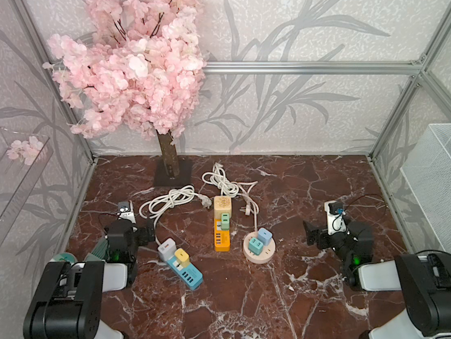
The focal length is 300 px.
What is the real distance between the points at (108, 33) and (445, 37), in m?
0.977
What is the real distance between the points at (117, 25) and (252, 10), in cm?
37.7
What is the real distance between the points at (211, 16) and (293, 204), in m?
0.664
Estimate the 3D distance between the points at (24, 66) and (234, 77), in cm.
63.4
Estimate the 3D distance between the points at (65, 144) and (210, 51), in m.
0.624
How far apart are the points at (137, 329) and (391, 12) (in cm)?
114.0
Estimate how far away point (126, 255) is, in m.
0.738
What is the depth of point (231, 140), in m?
1.222
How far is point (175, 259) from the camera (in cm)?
89.7
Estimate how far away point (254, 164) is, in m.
1.201
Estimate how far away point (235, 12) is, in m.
0.859
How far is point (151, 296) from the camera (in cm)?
87.0
